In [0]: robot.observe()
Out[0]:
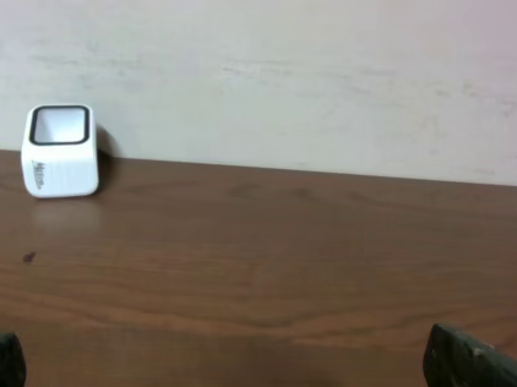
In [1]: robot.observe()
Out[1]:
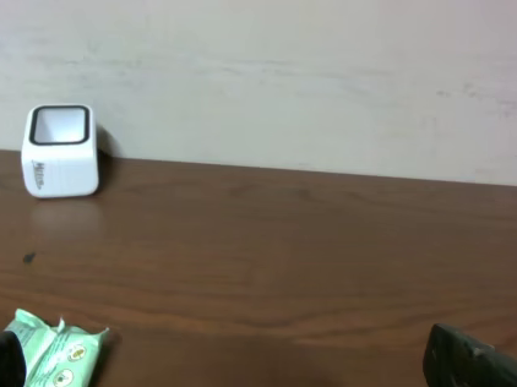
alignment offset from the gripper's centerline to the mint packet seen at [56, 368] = 0.105 m left and 0.125 m down
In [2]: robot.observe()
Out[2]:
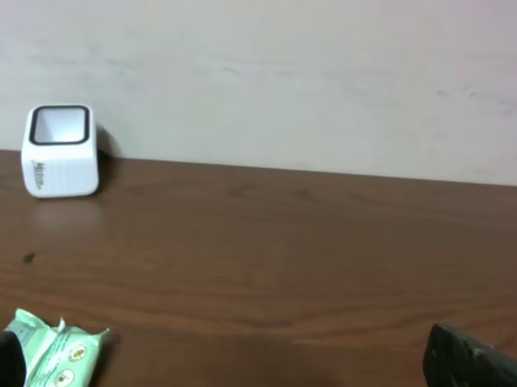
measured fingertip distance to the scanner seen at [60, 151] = 0.441 m
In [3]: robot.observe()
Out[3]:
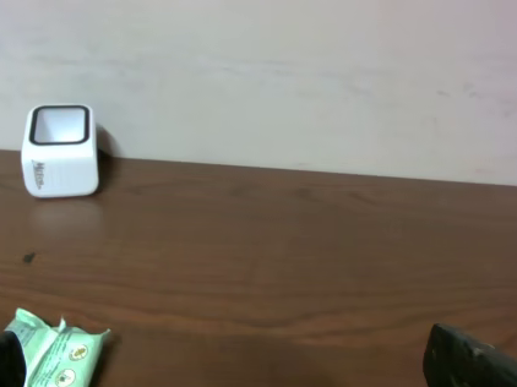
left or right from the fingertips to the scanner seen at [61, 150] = left
